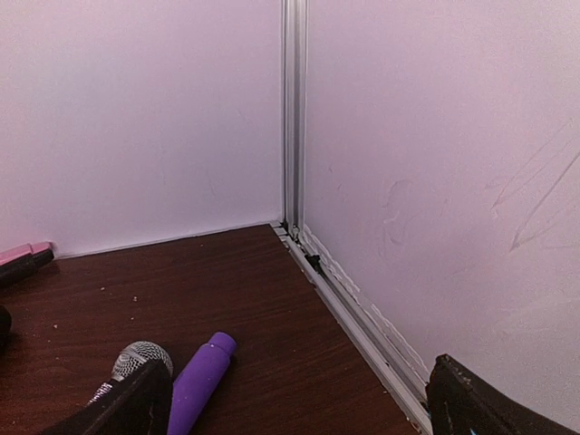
Depth of point 536,235 from the viewer?
16.3 cm
How far into the scene is point 210,256, counting from the camera?
43.0 cm
Not the pixel distance, the real one: how far is point 474,401 from point 210,256?
40.6 cm
What is the depth value of point 503,211?
18.8 cm
